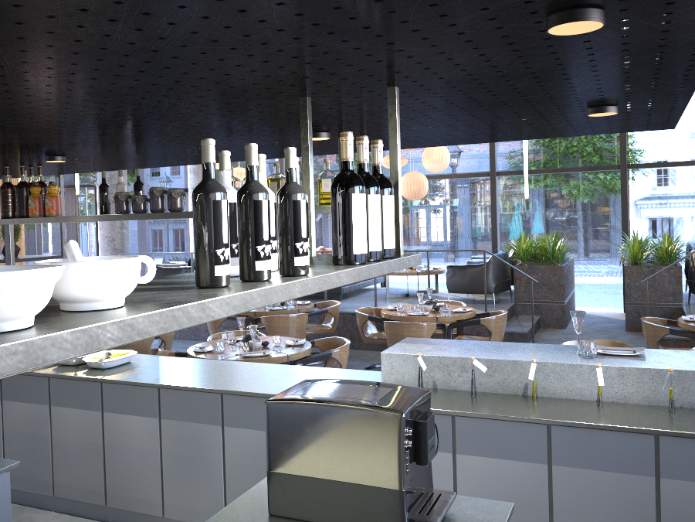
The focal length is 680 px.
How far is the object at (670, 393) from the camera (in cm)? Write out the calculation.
Edge pixels: (669, 367), (671, 414)
Actual size ≈ 21.5 cm
Apparent size = √((671 − 669)² + (414 − 367)²) = 47 px
Depth = focal length × actual size ÷ apparent size = 680 × 21.5 ÷ 47 = 311.1 cm
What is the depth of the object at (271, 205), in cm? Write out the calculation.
Edge pixels: (262, 153), (278, 269)
Actual size ≈ 30.3 cm
Apparent size = √((278 − 262)² + (269 − 153)²) = 117 px
Depth = focal length × actual size ÷ apparent size = 680 × 30.3 ÷ 117 = 176.1 cm
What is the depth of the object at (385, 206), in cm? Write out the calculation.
Edge pixels: (378, 139), (391, 258)
Actual size ≈ 38.3 cm
Apparent size = √((391 − 378)² + (258 − 139)²) = 120 px
Depth = focal length × actual size ÷ apparent size = 680 × 38.3 ÷ 120 = 217.0 cm
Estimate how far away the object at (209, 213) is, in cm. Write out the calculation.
Edge pixels: (208, 138), (213, 288)
Actual size ≈ 30.9 cm
Apparent size = √((213 − 208)² + (288 − 138)²) = 150 px
Depth = focal length × actual size ÷ apparent size = 680 × 30.9 ÷ 150 = 140.1 cm
